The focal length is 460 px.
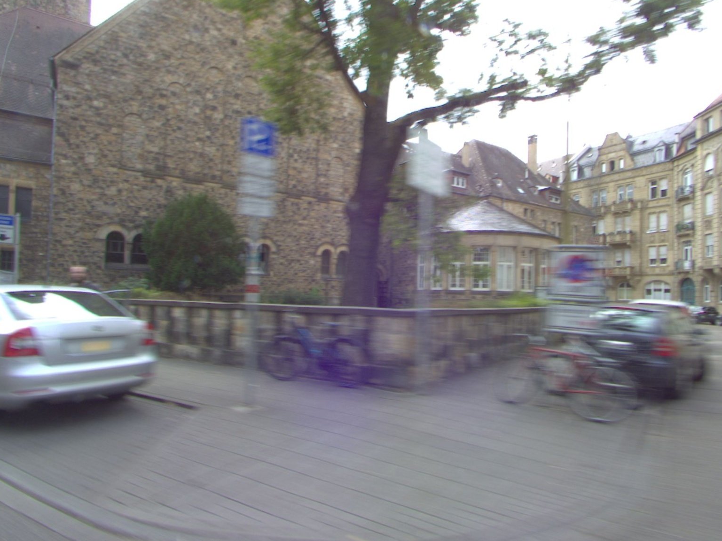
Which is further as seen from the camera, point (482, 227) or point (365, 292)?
point (482, 227)

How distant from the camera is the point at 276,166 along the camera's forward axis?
5848 millimetres

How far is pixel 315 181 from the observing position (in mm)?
26977

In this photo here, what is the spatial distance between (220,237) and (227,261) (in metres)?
1.09

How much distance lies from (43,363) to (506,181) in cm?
3872

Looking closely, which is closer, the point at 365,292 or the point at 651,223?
the point at 365,292

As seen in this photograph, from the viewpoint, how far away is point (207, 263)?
2379 centimetres

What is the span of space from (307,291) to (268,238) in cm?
358

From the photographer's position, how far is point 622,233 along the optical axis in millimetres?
51549

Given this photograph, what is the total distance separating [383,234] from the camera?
13.6m

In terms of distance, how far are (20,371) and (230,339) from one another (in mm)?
3980

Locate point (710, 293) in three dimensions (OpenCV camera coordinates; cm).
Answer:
(3348, 208, 4183)

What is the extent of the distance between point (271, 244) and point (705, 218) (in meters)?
40.0

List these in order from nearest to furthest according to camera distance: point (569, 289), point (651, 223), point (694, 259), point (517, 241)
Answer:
point (569, 289), point (517, 241), point (694, 259), point (651, 223)

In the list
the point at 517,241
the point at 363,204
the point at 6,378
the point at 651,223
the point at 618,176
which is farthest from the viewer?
the point at 618,176

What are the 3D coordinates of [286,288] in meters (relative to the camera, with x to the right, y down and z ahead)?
(-4.07, 0.97, 25.80)

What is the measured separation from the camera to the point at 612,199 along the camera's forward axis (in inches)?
2100

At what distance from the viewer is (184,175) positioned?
76.5 feet

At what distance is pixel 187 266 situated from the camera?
67.8 ft

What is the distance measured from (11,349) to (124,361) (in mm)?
1006

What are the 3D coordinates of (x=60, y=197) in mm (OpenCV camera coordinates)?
(-12801, -2979, 20882)

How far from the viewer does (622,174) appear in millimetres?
52465

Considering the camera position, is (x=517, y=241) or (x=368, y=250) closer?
(x=368, y=250)
